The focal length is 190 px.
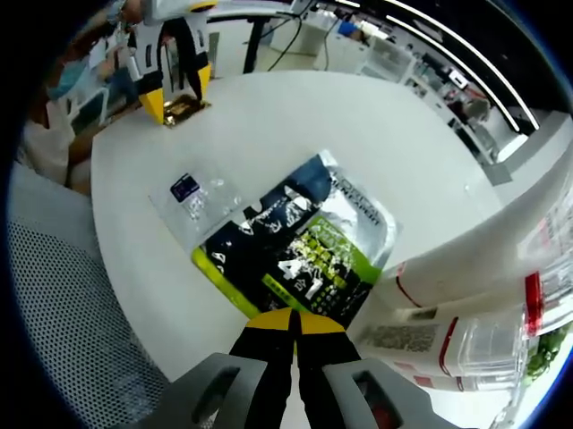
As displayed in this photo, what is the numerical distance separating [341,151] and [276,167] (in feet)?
0.290

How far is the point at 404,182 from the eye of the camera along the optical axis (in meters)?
0.225

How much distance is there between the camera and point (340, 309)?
127mm

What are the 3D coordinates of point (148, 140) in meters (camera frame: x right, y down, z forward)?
(-0.162, -0.090, 0.143)

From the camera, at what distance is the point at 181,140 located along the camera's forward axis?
154 mm

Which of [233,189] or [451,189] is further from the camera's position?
[451,189]

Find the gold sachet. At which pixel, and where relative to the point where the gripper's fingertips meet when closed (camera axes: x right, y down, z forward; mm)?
(184,110), offset (-150, -195, 44)

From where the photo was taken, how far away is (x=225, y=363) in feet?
0.164

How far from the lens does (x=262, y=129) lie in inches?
7.46

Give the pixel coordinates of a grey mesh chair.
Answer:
(62, 313)

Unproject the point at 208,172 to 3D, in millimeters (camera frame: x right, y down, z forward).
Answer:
(-78, -44, 148)

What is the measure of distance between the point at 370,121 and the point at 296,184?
0.223 m

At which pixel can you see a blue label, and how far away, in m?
(184, 188), 0.136 m

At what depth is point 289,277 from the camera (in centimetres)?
12.9

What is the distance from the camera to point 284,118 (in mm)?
209

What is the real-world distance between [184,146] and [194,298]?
0.142 metres

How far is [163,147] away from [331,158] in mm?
180

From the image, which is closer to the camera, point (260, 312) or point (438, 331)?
point (438, 331)

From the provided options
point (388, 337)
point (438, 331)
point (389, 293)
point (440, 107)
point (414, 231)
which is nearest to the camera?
point (438, 331)

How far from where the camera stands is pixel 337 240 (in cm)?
15.1

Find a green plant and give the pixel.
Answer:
[548, 346]
